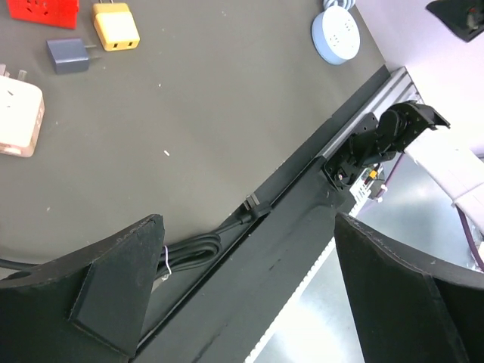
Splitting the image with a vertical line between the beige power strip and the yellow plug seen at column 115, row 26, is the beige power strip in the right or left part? left
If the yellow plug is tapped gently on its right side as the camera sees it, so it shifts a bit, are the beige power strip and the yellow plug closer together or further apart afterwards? closer together
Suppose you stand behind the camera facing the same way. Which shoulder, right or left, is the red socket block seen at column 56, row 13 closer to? left
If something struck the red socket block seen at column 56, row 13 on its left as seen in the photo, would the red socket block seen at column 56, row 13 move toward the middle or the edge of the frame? the middle
